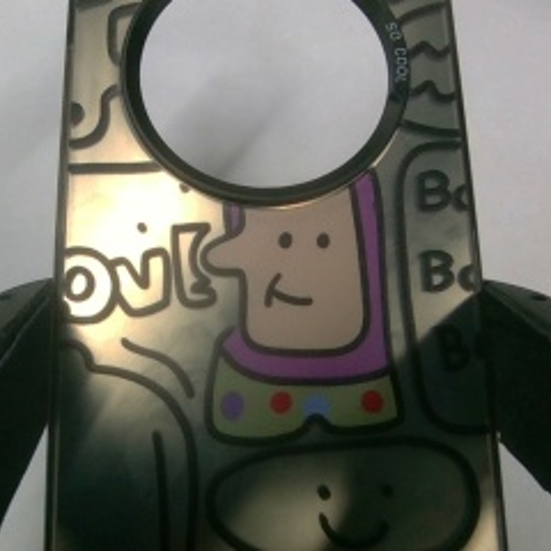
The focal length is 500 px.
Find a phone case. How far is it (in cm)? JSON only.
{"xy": [272, 423], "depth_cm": 7.9}
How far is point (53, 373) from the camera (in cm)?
8.1
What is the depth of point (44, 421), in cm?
8.2
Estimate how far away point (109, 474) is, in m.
0.08
